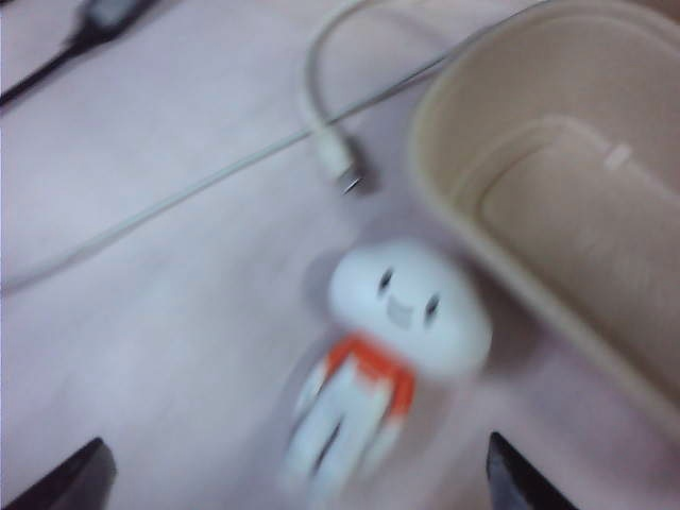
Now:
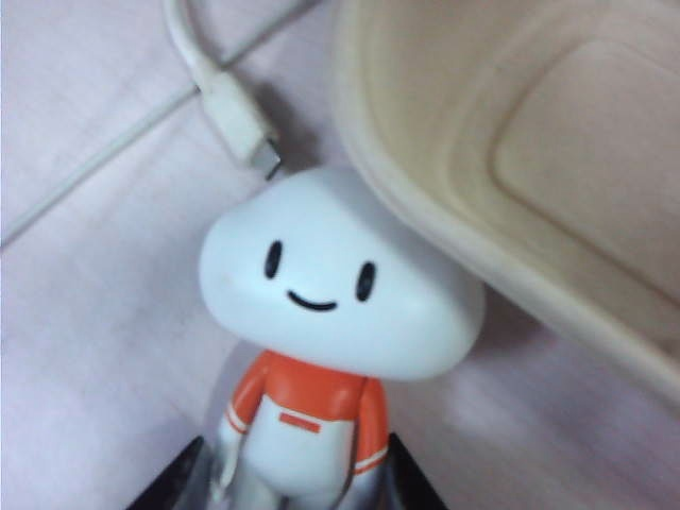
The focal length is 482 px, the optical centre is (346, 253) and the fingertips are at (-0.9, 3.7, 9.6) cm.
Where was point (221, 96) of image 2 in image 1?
[327, 140]
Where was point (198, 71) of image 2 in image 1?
[314, 124]
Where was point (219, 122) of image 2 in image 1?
[321, 156]
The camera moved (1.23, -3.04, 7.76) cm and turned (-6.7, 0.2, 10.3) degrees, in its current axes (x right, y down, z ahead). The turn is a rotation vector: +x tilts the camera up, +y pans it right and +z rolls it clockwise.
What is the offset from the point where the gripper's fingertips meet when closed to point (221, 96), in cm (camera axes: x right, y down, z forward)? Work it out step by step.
In image 1: (327, 140)
Lens distortion: small
Without the rotation = (327, 140) rotated by (6.7, -0.2, -10.3) degrees = (299, 85)
Parallax in x = 299 - 221 = 78 px
Pixels from centre = 299 - 346 = -47 px
Depth = (focal length * move right - pixels from centre * move ahead) / parallax = (482 * 1.23 - (-47) * 7.76) / 78 = (592.86 - (-364.72)) / 78 = 957.58 / 78 = 12.3 cm
Right of the camera = (x - centre x) * depth / focal length = (221 - 346) * 12.3 / 482 = -3.2 cm
Down from the camera = (y - centre y) * depth / focal length = (96 - 253) * 12.3 / 482 = -4.0 cm
Offset = (right, down, depth) - fingertips = (-3.2, -4.0, 12.3) - (-0.9, 3.7, 9.6) = (-2.3, -7.7, 2.7) cm
Would the fingertips close on that exact spot? no
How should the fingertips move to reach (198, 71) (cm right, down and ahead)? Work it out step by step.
In image 1: (314, 124)
Lens distortion: small
Without the rotation = (314, 124) rotated by (6.7, -0.2, -10.3) degrees = (282, 70)
Parallax in x = 282 - 198 = 84 px
Pixels from centre = 282 - 346 = -64 px
Depth = (focal length * move right - pixels from centre * move ahead) / parallax = (482 * 1.23 - (-64) * 7.76) / 84 = (592.86 - (-496.64)) / 84 = 1089.5 / 84 = 13.0 cm
Right of the camera = (x - centre x) * depth / focal length = (198 - 346) * 13.0 / 482 = -4.0 cm
Down from the camera = (y - centre y) * depth / focal length = (71 - 253) * 13.0 / 482 = -4.9 cm
Offset = (right, down, depth) - fingertips = (-4.0, -4.9, 13.0) - (-0.9, 3.7, 9.6) = (-3.1, -8.6, 3.4) cm
Would the fingertips close on that exact spot? no
